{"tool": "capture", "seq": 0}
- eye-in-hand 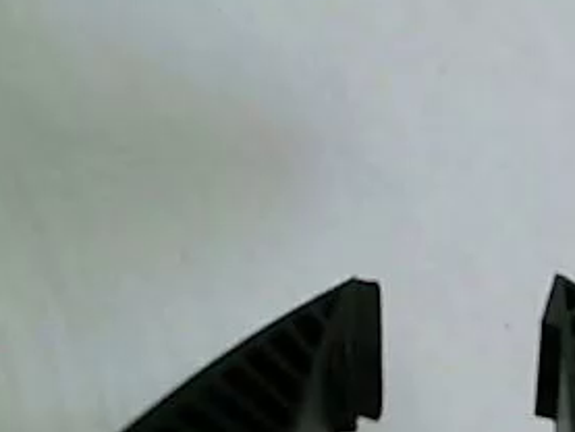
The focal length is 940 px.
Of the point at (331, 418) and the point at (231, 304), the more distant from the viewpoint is the point at (231, 304).
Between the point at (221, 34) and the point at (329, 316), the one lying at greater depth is the point at (221, 34).
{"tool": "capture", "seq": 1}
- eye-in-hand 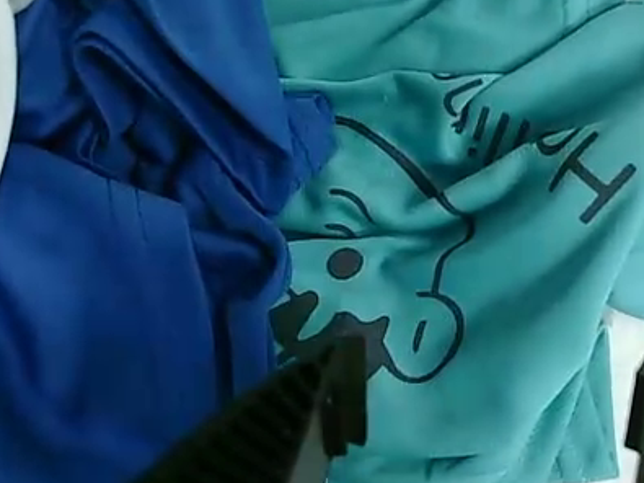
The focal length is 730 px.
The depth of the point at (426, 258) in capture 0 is 18.0 centimeters.
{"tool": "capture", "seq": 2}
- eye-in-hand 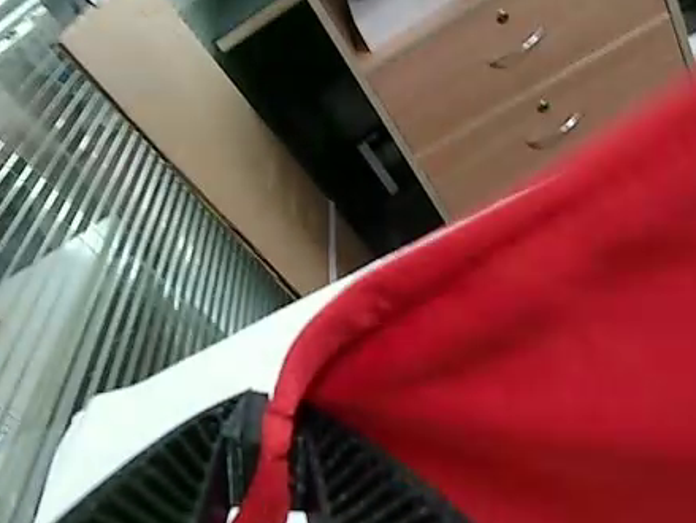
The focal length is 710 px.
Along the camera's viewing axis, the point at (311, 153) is 206.3 centimeters out.
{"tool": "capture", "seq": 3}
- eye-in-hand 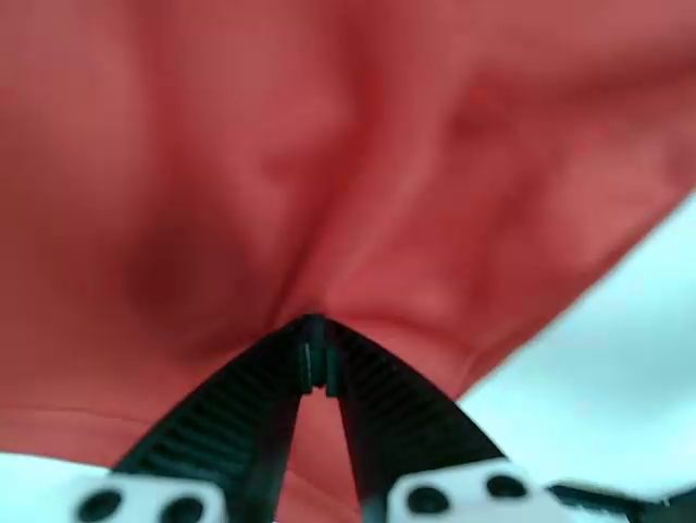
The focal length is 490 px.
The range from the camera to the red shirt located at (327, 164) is 11.4 centimeters.
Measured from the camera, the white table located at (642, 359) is 15.7 centimeters away.
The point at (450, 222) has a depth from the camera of 12.6 centimeters.
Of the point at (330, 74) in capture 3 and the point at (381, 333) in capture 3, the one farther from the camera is the point at (381, 333) in capture 3.
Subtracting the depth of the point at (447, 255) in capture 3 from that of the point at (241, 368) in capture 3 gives -2.3 centimeters.
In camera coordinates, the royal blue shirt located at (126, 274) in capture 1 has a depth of 20.4 centimeters.
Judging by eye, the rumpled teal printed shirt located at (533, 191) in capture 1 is 18.4 centimeters from the camera.
